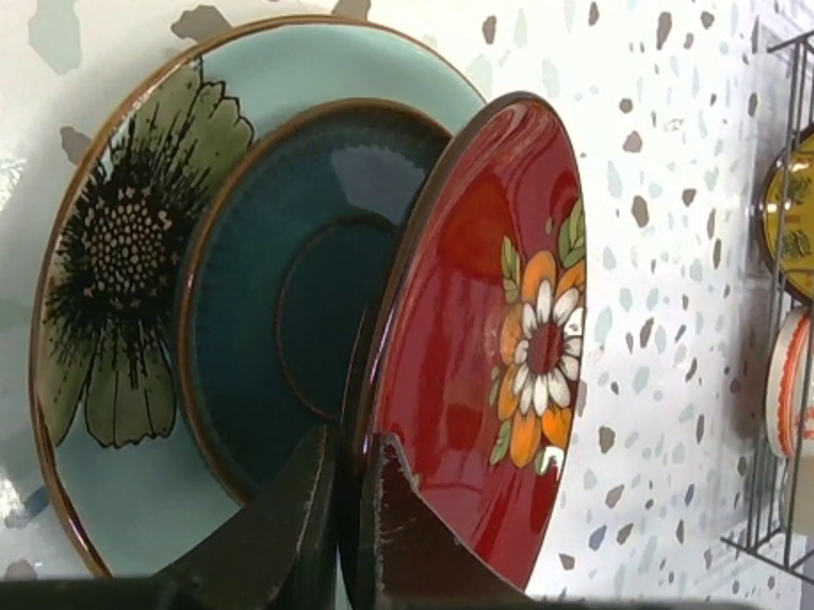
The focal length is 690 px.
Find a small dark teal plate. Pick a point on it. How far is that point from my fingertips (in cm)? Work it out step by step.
Where the fingertips would meet: pixel (354, 444), depth ≈ 14.8 cm
Small dark teal plate: pixel (293, 249), depth ≈ 20.9 cm
Ahead = object depth - fingertip depth = 20.9 - 14.8 = 6.1 cm
Right of the fingertips ≈ -2.2 cm
Down from the fingertips ≈ -4.9 cm
Total distance = √(ahead² + right² + down²) = √(6.1² + (-2.2)² + (-4.9)²) = 8.1 cm
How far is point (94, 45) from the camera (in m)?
0.178
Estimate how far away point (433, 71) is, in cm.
22.9
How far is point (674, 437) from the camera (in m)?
0.444
